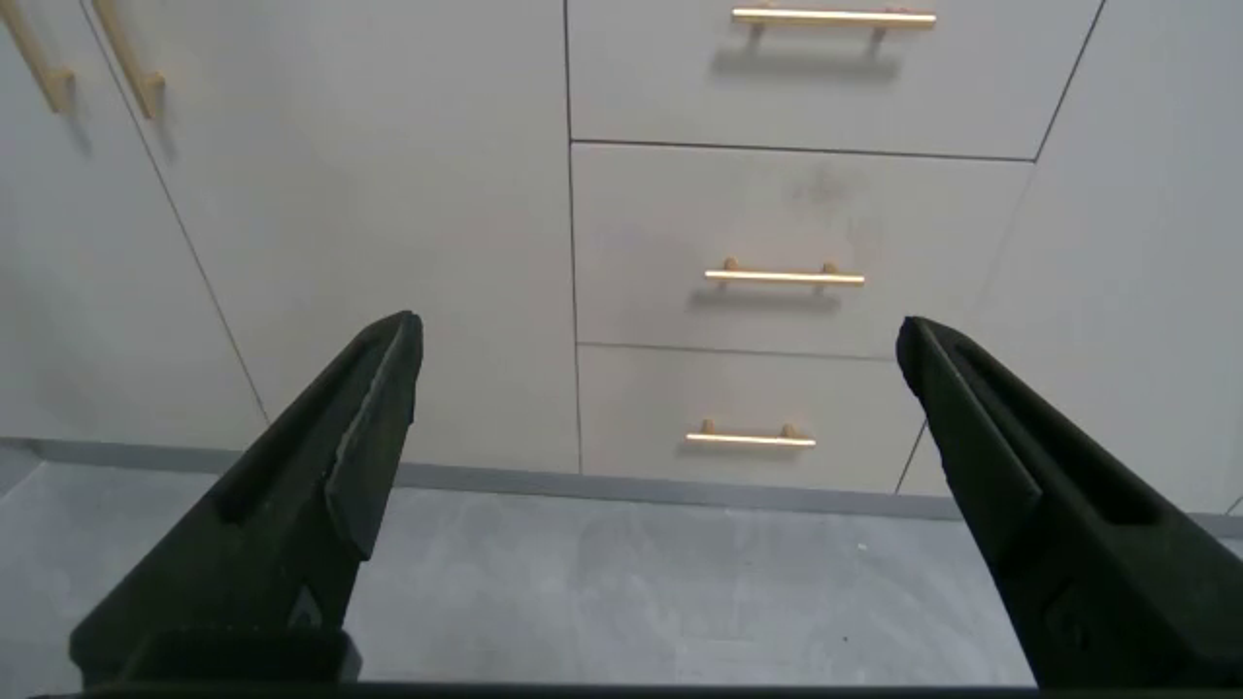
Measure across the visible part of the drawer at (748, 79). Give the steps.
Physical size ≈ 41.2 cm
Endpoints: (571, 79), (1067, 79)
Size in pixels = 1067 − 571 = 496 px
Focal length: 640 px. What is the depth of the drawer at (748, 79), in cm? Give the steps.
Distance from the camera = focal length × physical size / size in pixels = 640 × 41.2 / 496 = 53.2 cm
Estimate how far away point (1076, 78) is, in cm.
51.5
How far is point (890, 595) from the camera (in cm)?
84.4
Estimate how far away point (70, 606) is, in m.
0.82
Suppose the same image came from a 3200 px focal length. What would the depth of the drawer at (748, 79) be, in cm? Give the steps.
Distance from the camera = focal length × physical size / size in pixels = 3200 × 41.2 / 496 = 265.8 cm
